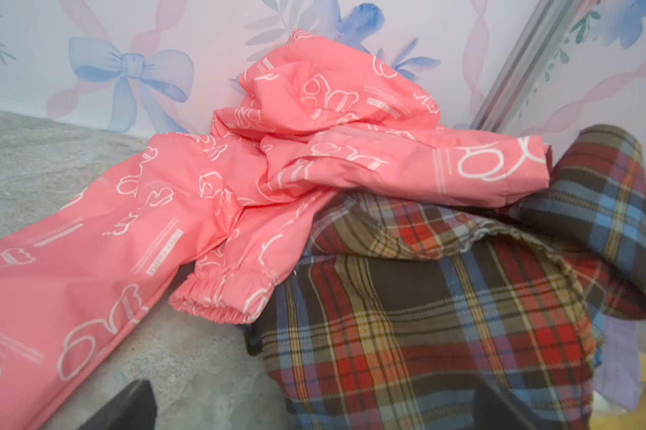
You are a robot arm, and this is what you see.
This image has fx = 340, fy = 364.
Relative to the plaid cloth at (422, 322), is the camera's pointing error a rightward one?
No.
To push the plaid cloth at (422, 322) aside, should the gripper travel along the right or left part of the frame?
Right.
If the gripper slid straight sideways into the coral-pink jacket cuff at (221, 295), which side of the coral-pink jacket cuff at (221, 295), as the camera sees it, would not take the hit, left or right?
Left.
